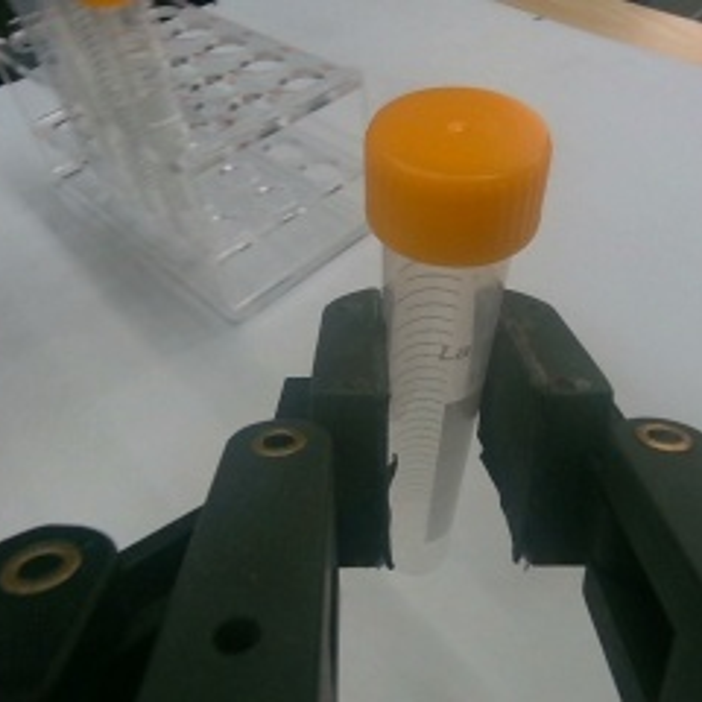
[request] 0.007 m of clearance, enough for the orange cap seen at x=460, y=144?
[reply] No
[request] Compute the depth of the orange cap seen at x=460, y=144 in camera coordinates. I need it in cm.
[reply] 6.0
